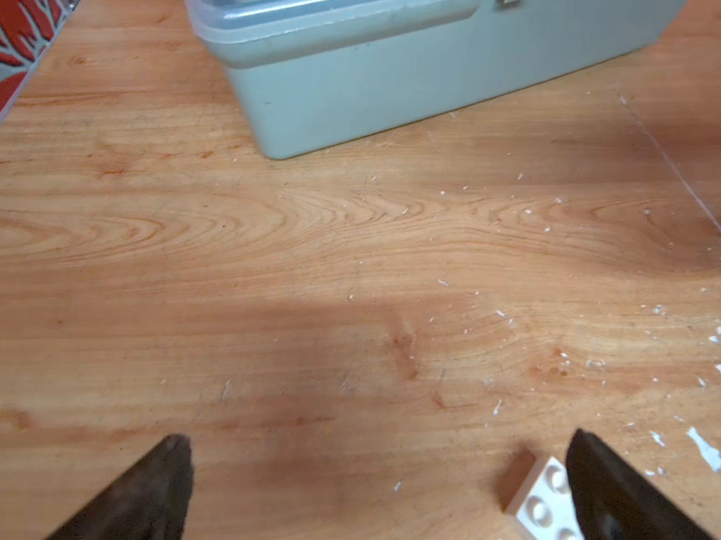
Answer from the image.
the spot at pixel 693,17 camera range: 0.39 metres
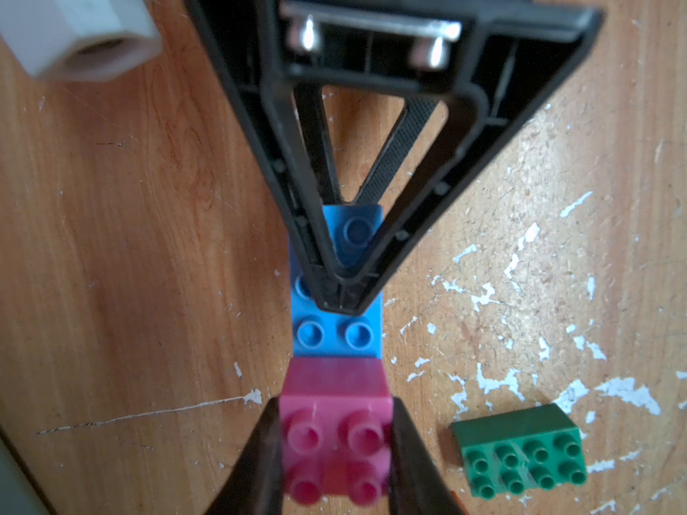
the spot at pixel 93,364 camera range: 0.20 metres
